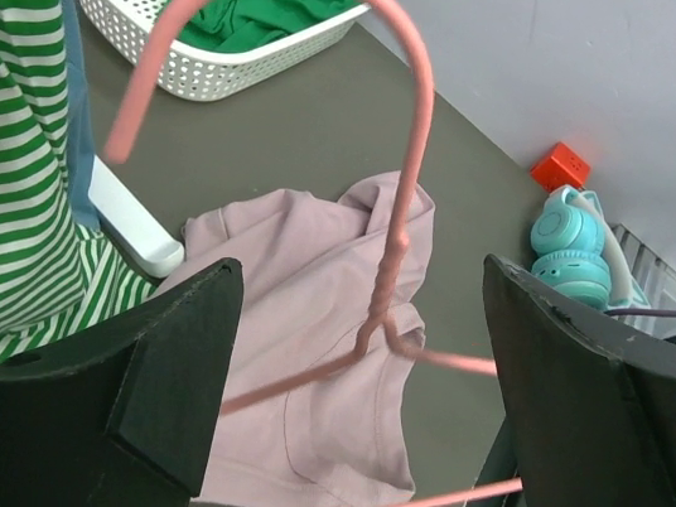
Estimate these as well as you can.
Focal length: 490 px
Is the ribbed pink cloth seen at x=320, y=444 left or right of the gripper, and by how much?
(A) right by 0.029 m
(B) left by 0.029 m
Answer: B
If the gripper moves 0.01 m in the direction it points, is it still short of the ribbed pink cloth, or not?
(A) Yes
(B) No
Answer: A
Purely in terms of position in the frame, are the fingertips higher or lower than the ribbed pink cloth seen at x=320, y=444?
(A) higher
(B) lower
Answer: A
